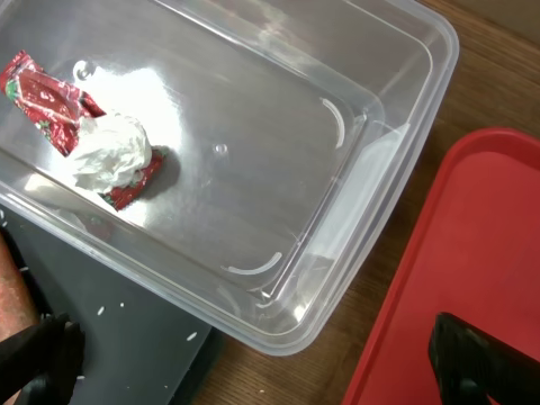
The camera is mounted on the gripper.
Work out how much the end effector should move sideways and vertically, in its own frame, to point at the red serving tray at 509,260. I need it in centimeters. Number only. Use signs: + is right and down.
(18.9, 8.4)

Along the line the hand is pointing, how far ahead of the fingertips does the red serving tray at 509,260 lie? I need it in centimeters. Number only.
15.3

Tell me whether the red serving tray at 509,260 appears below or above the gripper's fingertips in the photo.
above

